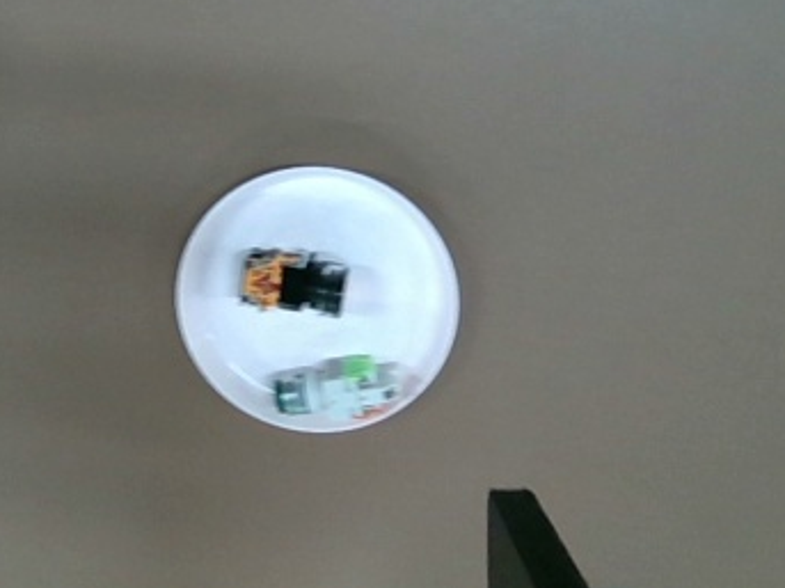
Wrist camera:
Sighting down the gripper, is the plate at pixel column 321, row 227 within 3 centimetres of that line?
No.
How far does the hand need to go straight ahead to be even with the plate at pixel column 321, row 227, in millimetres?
421 millimetres from the fingertips.
